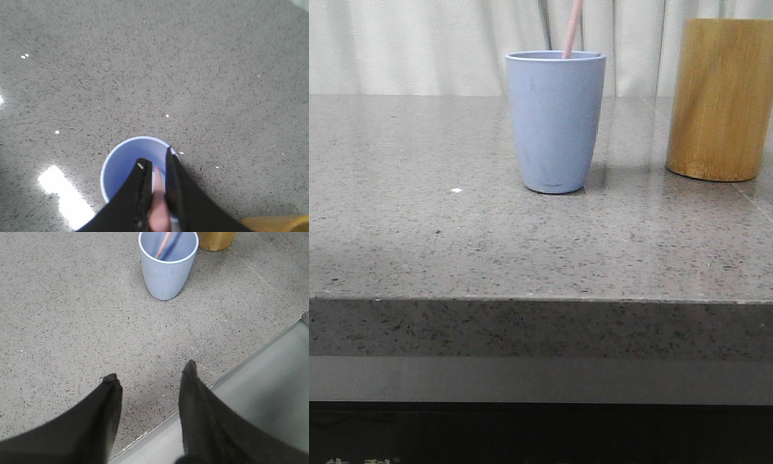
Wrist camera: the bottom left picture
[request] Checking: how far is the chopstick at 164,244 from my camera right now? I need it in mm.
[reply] Along the camera's viewing axis, the chopstick at 164,244 is 353 mm out.
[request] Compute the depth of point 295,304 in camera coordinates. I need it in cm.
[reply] The camera sees point 295,304 at a depth of 39.5 cm.
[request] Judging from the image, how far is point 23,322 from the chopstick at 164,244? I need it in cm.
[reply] Taking depth into account, point 23,322 and the chopstick at 164,244 are 24.9 cm apart.
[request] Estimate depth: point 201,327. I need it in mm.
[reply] Seen from the camera, point 201,327 lies at a depth of 375 mm.
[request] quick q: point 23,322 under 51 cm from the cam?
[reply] Yes.
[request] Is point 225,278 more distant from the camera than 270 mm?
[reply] Yes.
